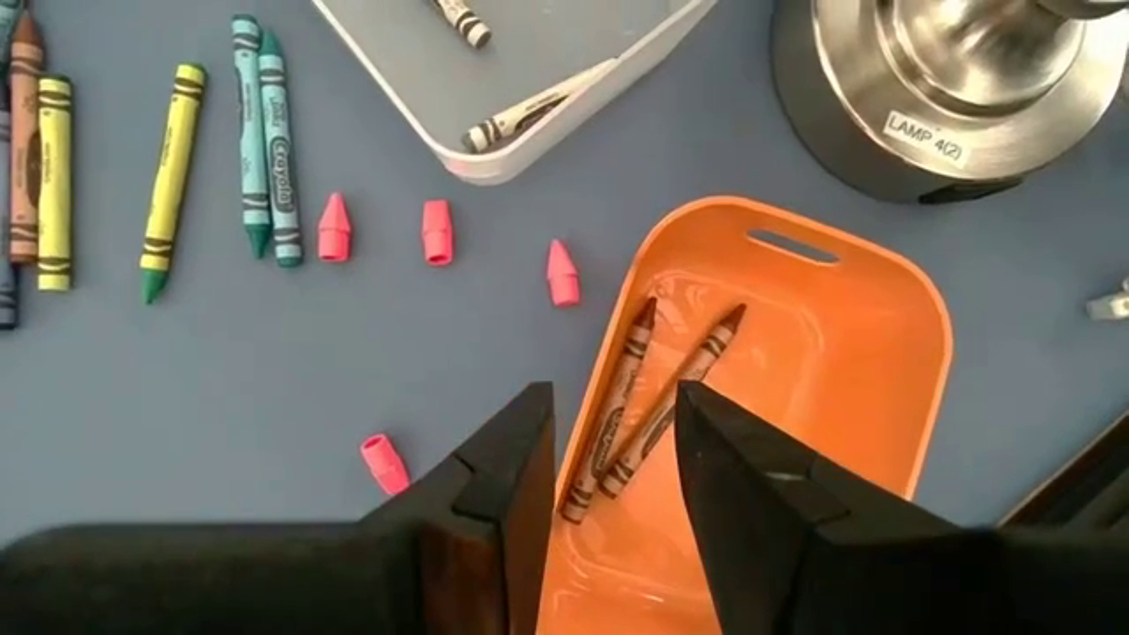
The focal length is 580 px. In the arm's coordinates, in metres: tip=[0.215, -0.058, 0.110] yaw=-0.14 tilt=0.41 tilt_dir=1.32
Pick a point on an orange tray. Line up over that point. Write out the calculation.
Orange tray: pixel (847, 378)
Spot straight below the gripper: (585, 381)
Gap right in the image ≈ 0.101 m
Gap up in the image ≈ -0.001 m
Image right, in the arm's axes = (cos(yaw), sin(yaw)) = (cos(-0.14), sin(-0.14)) = (0.990, -0.140)
Image up, in the arm's axes = (-sin(yaw), cos(yaw)) = (0.140, 0.990)
Move = gap right × image right + gap up × image up = 0.101 × (0.990, -0.140) + (-0.001) × (0.140, 0.990) = (0.100, -0.015) m
Target = tip + move = (0.215, -0.058) + (0.100, -0.015) = (0.315, -0.073) m
Length of the move = √(0.100² + (-0.015)²) = 0.101 m
Lined up to begin with (within 0.02 m)? 0.101 ≥ 0.02, so no
